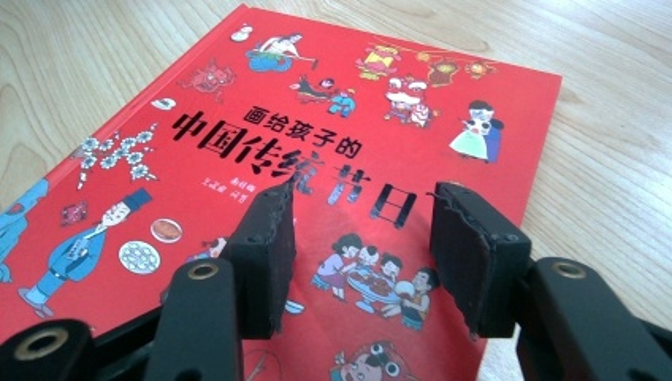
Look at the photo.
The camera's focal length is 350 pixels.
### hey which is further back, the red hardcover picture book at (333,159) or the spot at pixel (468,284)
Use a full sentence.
Looking at the red hardcover picture book at (333,159) and the spot at pixel (468,284), the one further back is the red hardcover picture book at (333,159).

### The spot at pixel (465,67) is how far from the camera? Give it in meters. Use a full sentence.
The range from the camera to the spot at pixel (465,67) is 0.155 m.

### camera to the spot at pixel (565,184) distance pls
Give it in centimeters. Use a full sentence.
In camera coordinates, the spot at pixel (565,184) has a depth of 13.1 cm.

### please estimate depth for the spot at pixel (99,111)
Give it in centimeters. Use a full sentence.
The z-distance from the camera to the spot at pixel (99,111) is 18.0 cm.

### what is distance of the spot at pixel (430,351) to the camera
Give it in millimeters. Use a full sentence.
The camera is separated from the spot at pixel (430,351) by 94 mm.

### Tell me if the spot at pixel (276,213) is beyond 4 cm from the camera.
yes

